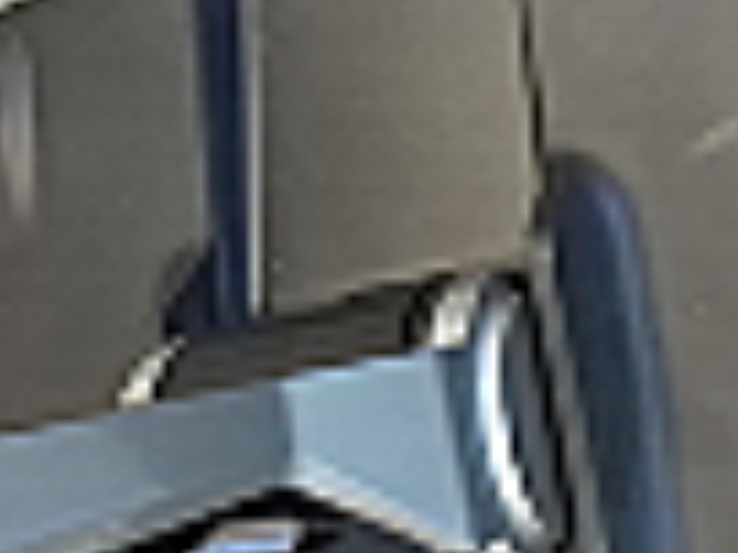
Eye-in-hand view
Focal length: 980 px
Tell me which of point (x=320, y=222) and point (x=363, y=341) is more distant from the lens.
A) point (x=320, y=222)
B) point (x=363, y=341)

A) point (x=320, y=222)

Guess how far point (x=580, y=168) is from the lens.
A) 0.423 meters
B) 0.202 meters
C) 1.856 meters
D) 0.886 meters

A) 0.423 meters

What's the camera's distance to point (x=732, y=276)?
A) 0.621 meters
B) 0.383 meters

B) 0.383 meters

Using depth, how far is point (x=645, y=265) from point (x=580, y=168)?
A) 0.037 meters
B) 0.054 meters

B) 0.054 meters

How far does the camera sit from point (x=645, y=265)?
A) 0.569 meters
B) 0.399 meters

B) 0.399 meters

